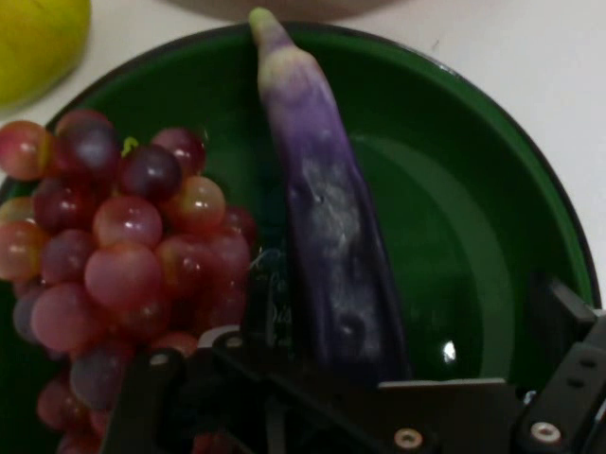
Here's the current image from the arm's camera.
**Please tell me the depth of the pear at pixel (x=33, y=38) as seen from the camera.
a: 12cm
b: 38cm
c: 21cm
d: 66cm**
c: 21cm

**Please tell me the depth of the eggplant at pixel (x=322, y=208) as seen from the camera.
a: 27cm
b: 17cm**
b: 17cm

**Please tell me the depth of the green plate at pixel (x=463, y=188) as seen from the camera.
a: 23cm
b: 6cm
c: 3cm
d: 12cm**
a: 23cm

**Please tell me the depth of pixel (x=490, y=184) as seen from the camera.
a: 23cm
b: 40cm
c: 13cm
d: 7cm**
a: 23cm

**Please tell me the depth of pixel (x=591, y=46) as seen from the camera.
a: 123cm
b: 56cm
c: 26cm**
c: 26cm

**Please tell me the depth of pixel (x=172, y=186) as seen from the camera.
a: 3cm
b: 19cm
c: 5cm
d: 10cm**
b: 19cm

